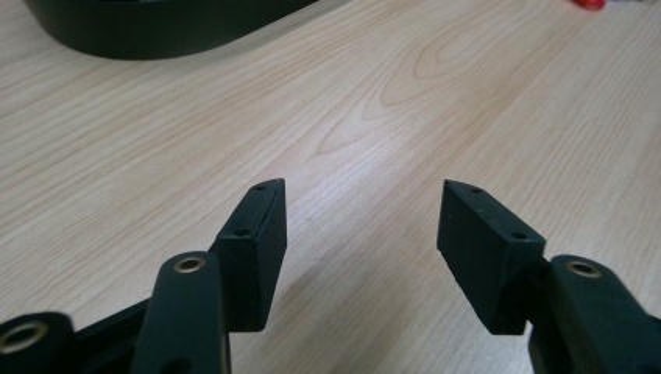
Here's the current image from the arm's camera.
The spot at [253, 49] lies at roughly 19.2 cm from the camera.
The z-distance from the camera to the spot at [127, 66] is 17.9 cm.
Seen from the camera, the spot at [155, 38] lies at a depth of 17.3 cm.
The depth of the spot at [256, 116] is 16.2 cm.
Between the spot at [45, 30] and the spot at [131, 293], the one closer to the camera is the spot at [131, 293].
